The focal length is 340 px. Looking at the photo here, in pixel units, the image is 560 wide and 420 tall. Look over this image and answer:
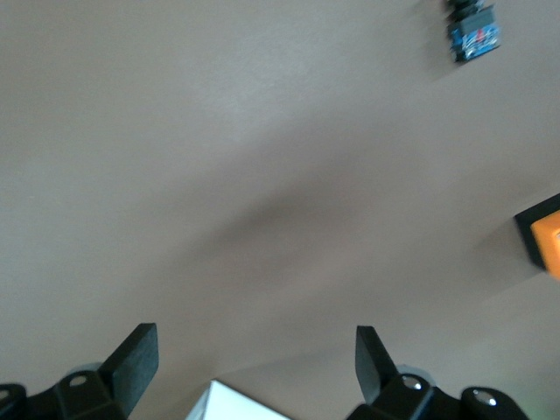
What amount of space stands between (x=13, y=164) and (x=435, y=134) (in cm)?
49.3

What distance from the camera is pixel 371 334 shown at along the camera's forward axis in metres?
0.137

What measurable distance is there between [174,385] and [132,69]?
421 mm

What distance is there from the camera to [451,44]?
365mm

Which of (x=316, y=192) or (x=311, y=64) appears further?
(x=316, y=192)

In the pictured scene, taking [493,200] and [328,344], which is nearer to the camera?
[493,200]

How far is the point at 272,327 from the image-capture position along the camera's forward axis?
1.505 feet

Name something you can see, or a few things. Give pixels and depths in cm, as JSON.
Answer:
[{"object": "orange box", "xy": [544, 241], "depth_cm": 38.5}]

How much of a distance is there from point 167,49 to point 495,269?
48.2 cm

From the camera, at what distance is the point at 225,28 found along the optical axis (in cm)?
35.8

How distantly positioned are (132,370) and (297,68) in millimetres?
335

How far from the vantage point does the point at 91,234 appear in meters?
0.418

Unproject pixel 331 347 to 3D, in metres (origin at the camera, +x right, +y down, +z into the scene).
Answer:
(0.068, 0.190, 0.469)

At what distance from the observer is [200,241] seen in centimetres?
42.3

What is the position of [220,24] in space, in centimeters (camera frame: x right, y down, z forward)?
(-6.6, -19.9, 35.6)

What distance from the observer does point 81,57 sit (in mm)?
362

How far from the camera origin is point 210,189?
0.405 metres
